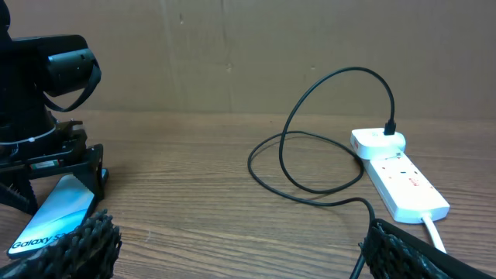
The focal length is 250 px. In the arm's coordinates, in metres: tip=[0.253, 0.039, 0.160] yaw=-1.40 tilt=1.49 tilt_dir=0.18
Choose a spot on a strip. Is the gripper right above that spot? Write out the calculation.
Strip: pixel (403, 182)
Spot straight below the gripper: below the picture
Gap right in the picture ≈ 0.198 m
Gap up in the picture ≈ 0.194 m
Picture right, in the arm's axes = (cos(yaw), sin(yaw)) = (cos(-1.40), sin(-1.40)) = (0.170, -0.985)
Picture up, in the arm's axes = (-sin(yaw), cos(yaw)) = (0.985, 0.170)
Move = gap right × picture right + gap up × picture up = 0.198 × (0.170, -0.985) + 0.194 × (0.985, 0.170) = (0.225, -0.162) m
Target = tip + move = (0.253, 0.039) + (0.225, -0.162) = (0.478, -0.123) m
Length of the move = √(0.225² + (-0.162)²) = 0.277 m
Lined up (within 0.02 m)? 0.277 ≥ 0.02, so no
